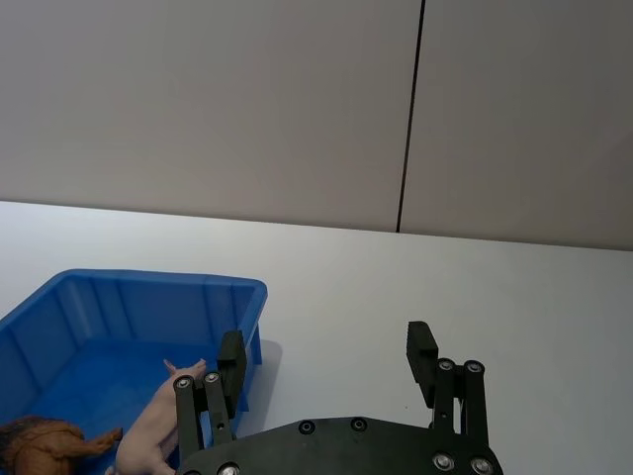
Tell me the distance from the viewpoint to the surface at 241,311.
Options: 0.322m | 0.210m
0.322m
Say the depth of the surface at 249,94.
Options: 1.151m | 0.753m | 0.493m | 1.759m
0.493m
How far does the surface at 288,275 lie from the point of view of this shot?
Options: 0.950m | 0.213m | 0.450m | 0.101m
0.450m
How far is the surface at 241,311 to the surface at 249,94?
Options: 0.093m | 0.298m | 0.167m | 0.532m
0.298m
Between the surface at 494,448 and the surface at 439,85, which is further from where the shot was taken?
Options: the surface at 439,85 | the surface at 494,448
the surface at 439,85
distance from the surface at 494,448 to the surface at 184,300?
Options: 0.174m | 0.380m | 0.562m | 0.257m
0.257m
